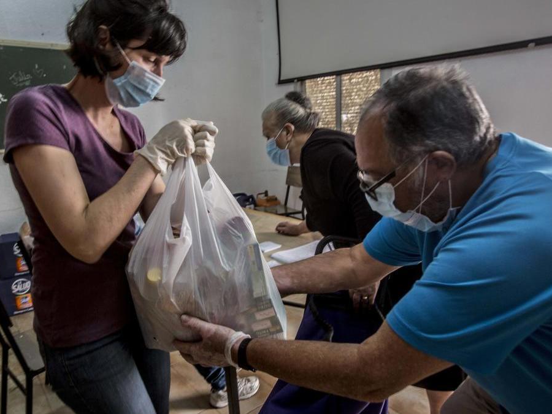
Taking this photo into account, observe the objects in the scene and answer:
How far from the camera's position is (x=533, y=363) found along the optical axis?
75cm

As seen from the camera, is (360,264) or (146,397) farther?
(360,264)

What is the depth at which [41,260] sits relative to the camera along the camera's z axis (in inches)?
30.2

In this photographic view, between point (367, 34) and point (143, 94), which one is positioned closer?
point (143, 94)

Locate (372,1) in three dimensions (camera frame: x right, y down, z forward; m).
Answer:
(0.86, -1.84, 3.38)

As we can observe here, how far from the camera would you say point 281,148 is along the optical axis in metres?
2.11

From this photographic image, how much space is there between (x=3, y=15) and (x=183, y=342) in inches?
122

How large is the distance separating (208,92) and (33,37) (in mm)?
1692

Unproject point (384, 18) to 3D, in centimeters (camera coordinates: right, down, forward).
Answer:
(95, -166, 333)

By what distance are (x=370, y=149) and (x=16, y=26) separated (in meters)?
3.13

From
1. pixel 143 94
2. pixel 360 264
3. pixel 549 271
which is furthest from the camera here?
pixel 360 264

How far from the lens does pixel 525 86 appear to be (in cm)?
269

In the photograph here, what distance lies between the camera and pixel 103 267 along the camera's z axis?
2.61ft

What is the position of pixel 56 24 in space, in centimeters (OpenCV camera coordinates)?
(-177, -147, 289)

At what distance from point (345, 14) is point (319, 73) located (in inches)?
23.4

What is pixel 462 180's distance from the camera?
0.80 metres

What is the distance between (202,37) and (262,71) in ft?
2.86

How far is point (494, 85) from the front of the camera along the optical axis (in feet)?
9.27

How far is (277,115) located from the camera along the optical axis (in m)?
1.99

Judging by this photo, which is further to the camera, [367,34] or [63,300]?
[367,34]

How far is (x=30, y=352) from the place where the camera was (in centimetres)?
164

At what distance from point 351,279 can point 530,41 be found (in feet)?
7.95

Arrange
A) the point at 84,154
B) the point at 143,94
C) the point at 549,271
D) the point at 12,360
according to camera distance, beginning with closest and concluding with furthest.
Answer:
the point at 549,271
the point at 84,154
the point at 143,94
the point at 12,360
